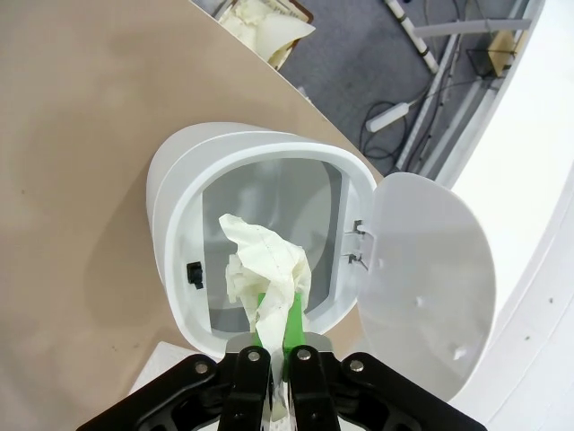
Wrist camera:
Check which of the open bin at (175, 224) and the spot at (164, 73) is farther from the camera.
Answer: the spot at (164, 73)
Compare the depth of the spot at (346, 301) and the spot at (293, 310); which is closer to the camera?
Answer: the spot at (293, 310)
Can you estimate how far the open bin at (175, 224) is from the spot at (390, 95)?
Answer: 154.7 cm
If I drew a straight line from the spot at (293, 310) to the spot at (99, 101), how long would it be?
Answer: 21.8 cm
